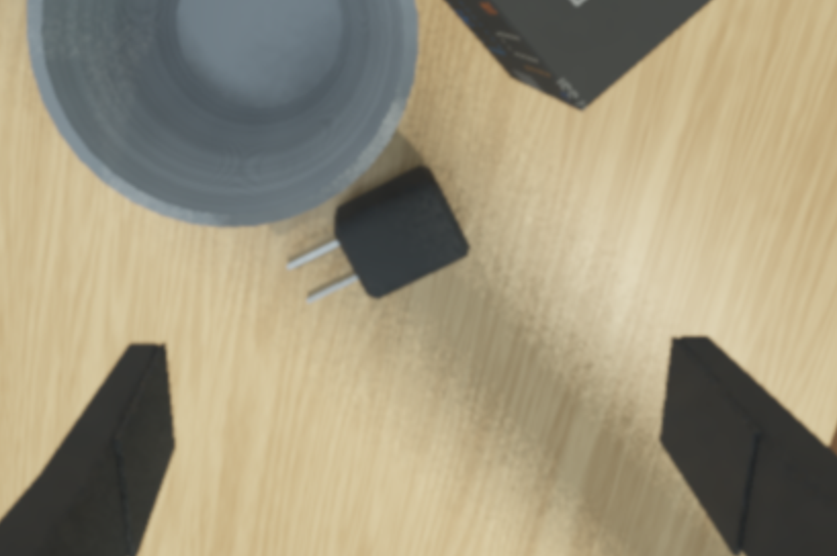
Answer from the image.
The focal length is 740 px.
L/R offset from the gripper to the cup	left 1.9 inches
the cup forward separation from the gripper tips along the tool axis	4.8 inches
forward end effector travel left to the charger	3.9 inches
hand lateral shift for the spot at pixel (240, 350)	left 1.9 inches
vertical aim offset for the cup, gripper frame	up 1.8 inches
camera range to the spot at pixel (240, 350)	9.9 inches
